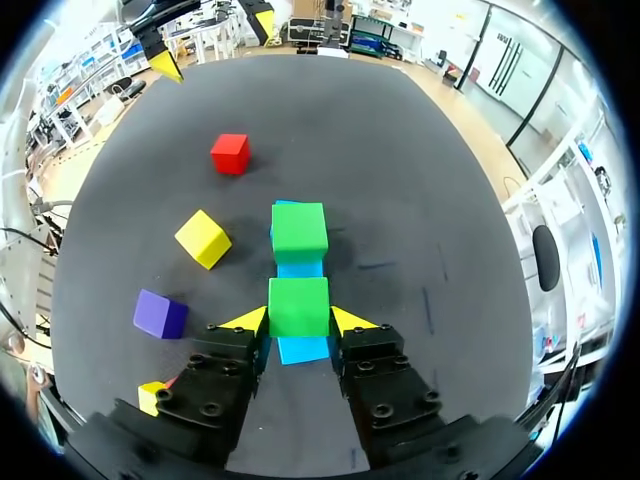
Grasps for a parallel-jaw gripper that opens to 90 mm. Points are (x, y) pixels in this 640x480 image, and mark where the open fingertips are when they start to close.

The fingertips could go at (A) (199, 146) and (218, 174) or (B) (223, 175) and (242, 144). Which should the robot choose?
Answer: B

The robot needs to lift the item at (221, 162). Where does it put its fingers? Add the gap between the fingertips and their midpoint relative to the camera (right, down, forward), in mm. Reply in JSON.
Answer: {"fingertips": [[209, 156], [258, 162]], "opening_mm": 59, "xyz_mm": [-78, -78, 204]}

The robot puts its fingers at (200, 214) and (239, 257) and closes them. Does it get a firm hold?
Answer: Yes

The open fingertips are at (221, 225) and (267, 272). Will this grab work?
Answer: No

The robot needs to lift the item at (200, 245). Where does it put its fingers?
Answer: [[180, 267], [228, 216]]

